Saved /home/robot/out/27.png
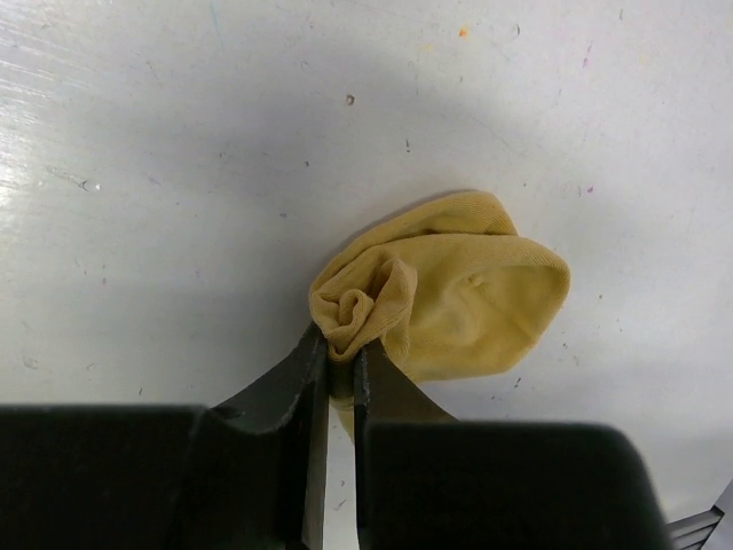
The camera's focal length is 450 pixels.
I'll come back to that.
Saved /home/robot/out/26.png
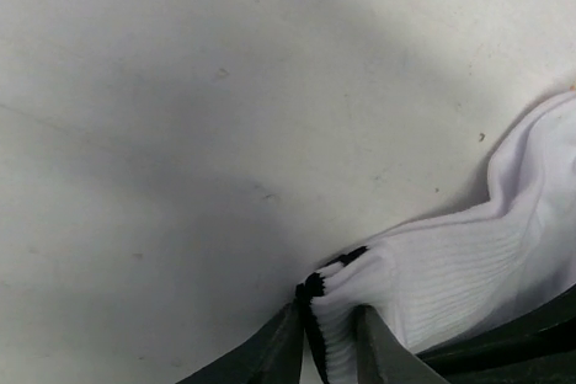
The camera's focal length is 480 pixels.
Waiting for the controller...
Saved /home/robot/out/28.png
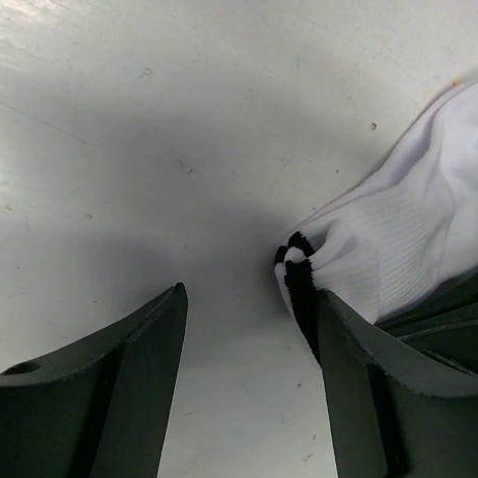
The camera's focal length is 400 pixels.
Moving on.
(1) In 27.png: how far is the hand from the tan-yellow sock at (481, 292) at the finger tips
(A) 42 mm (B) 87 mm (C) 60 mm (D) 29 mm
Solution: (C)
